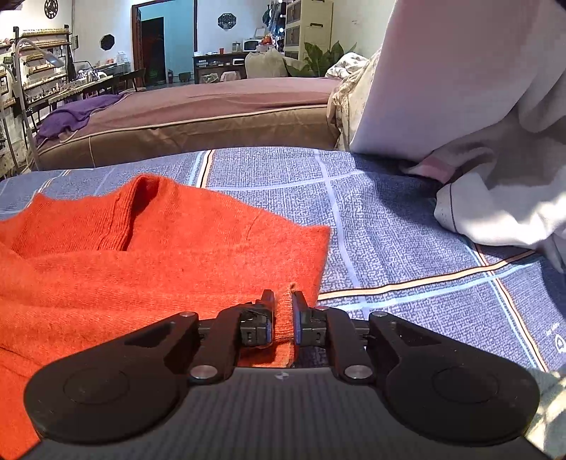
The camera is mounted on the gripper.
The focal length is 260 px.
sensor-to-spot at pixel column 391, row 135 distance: 26.6 cm.
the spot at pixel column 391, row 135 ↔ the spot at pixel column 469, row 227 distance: 13.2 cm.
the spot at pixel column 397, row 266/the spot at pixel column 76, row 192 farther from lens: The spot at pixel column 76, row 192.
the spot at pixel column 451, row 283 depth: 19.7 cm.
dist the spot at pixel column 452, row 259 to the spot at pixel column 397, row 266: 6.4 cm.
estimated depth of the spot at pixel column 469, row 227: 22.1 cm.
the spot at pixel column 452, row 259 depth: 21.5 cm.
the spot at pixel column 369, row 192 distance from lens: 25.6 cm.
